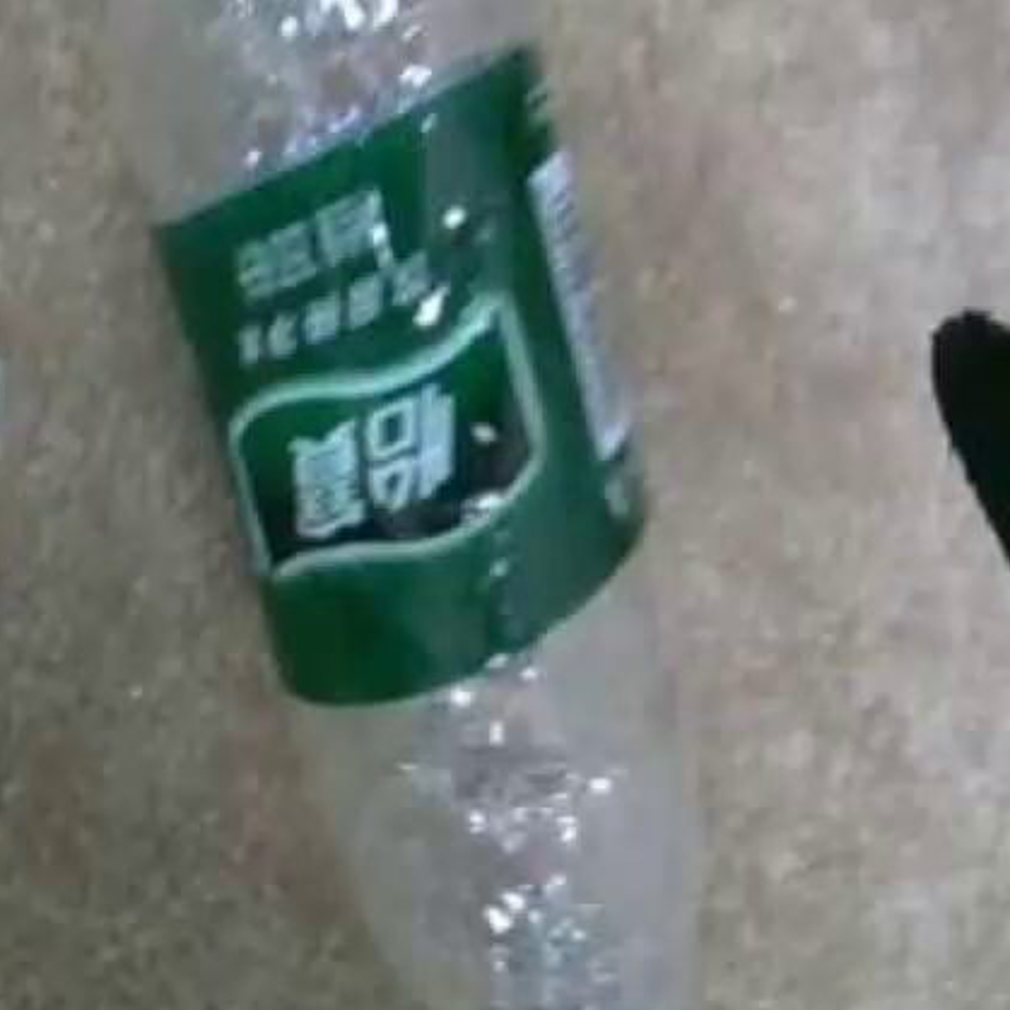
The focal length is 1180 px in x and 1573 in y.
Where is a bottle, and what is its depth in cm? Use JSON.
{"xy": [353, 167], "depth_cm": 14.6}
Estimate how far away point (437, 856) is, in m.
0.166
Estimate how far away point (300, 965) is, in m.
0.206
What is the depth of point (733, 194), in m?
0.250
